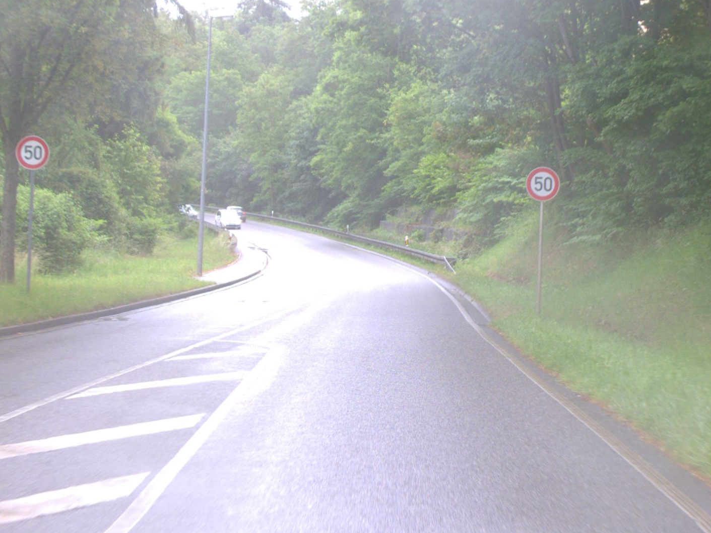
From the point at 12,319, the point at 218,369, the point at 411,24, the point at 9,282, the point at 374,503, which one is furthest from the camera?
the point at 411,24

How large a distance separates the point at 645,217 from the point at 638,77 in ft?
19.0

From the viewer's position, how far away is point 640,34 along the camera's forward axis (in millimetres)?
47954

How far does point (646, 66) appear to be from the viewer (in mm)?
43885

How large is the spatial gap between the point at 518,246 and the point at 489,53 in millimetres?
15376

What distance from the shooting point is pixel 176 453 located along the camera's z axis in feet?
38.4

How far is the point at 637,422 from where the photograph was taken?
46.2 ft

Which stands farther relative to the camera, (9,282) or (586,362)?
(9,282)

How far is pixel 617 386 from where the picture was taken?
1650 cm

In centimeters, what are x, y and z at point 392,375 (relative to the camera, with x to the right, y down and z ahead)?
(40, 118, 1899)

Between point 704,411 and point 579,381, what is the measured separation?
5.43 meters

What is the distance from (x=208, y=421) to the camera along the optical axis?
13680mm

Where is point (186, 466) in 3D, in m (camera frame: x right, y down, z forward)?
(-1.09, 1.28, 11.19)

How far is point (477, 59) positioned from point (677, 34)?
6.18m

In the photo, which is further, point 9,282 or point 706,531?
point 9,282

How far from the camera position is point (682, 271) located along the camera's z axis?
37.0 metres

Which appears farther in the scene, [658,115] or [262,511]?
[658,115]

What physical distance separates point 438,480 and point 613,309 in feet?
85.0

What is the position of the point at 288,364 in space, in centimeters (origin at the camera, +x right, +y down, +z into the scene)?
(-78, 114, 2029)

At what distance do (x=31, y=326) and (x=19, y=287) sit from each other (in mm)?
6302

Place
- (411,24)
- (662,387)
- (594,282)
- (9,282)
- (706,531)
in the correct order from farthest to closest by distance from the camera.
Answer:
(411,24) > (594,282) > (9,282) > (662,387) > (706,531)

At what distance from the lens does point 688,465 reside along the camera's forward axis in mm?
11389

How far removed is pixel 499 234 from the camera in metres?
73.1
